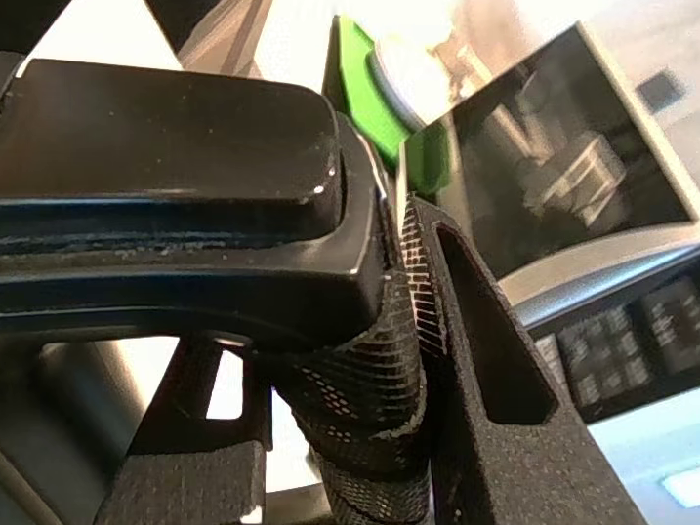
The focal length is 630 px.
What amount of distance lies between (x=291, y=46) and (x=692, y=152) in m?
0.620

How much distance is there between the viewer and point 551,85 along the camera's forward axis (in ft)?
2.102

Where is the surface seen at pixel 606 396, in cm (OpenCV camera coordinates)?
(16.1, 8.5, 41.6)

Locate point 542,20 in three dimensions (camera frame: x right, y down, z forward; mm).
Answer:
(429, -548, 1443)

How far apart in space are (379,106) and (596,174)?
0.398 metres

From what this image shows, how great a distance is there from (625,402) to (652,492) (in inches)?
4.68

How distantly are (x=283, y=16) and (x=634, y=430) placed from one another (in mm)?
653

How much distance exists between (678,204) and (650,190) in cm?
2.7

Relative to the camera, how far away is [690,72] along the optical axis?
1.081 metres

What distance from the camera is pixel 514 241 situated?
55.1 centimetres

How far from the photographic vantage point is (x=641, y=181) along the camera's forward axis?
1.577 feet

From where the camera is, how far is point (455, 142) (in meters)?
0.731

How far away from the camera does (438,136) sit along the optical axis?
0.771 meters

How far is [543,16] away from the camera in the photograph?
56.60 inches

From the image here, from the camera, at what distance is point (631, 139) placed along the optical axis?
1.682ft

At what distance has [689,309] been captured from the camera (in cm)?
40.6

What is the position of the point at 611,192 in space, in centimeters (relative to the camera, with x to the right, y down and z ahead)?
(19.8, -5.4, 49.7)
